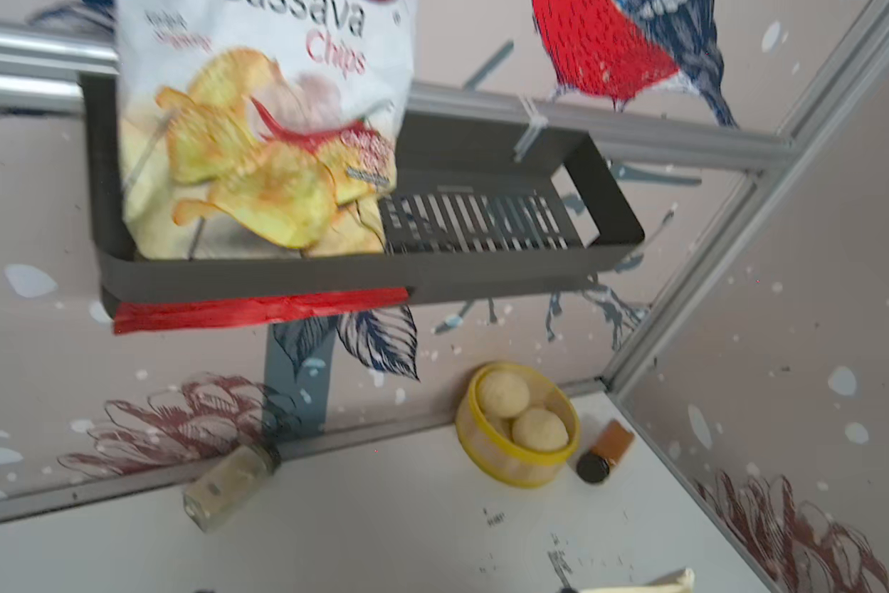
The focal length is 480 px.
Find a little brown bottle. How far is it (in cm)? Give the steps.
Pixel: (607, 449)
Endpoints: (582, 480), (626, 429)
Apparent span = √((626 - 582)² + (480 - 429)²) = 67 px
Actual span ≈ 10.4 cm
Depth = focal length · actual span / apparent span = 480 · 10.4 / 67 = 74.5 cm
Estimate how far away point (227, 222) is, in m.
0.258
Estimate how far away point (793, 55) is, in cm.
55.0
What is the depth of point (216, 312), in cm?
28.9
